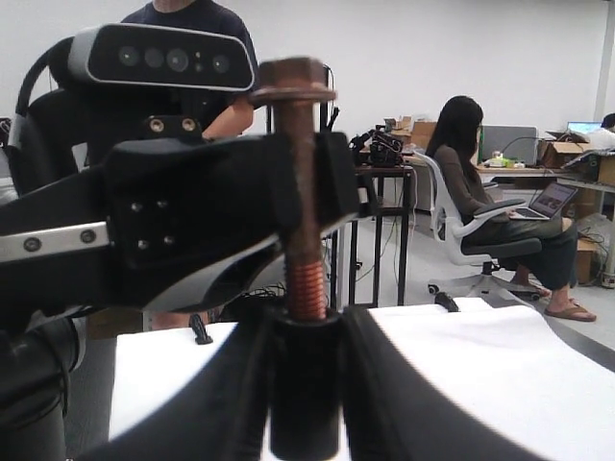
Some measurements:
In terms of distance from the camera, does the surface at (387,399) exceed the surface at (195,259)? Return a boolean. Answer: false
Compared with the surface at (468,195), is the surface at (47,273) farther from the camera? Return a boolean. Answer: false
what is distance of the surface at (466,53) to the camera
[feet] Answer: In camera coordinates, the surface at (466,53) has a depth of 15.0 ft.
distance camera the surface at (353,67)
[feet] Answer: The depth of the surface at (353,67) is 14.4 ft.
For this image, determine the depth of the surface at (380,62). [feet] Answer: The surface at (380,62) appears at a camera distance of 14.5 ft.
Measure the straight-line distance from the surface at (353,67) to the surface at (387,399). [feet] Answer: The surface at (353,67) and the surface at (387,399) are 14.9 ft apart.
